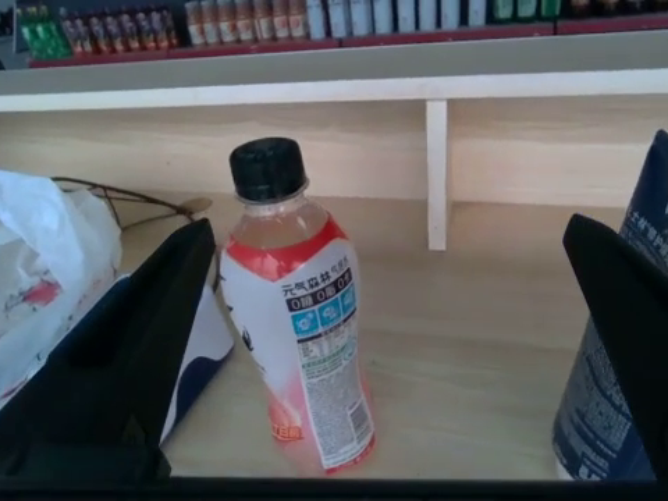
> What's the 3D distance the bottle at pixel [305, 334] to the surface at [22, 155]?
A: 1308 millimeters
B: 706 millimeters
B: 706 millimeters
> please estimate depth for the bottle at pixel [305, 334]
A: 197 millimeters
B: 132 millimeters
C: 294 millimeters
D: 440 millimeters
A: 197 millimeters
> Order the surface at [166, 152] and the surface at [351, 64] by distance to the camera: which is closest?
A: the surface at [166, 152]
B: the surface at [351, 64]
B: the surface at [351, 64]
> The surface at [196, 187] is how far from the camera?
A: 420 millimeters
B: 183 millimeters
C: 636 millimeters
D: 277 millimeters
C: 636 millimeters
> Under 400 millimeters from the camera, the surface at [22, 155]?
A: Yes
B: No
B: No
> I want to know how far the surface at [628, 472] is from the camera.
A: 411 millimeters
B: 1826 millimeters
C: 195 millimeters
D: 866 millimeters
C: 195 millimeters
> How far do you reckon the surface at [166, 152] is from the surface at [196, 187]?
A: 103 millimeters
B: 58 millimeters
B: 58 millimeters
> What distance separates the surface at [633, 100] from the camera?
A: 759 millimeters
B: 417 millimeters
B: 417 millimeters
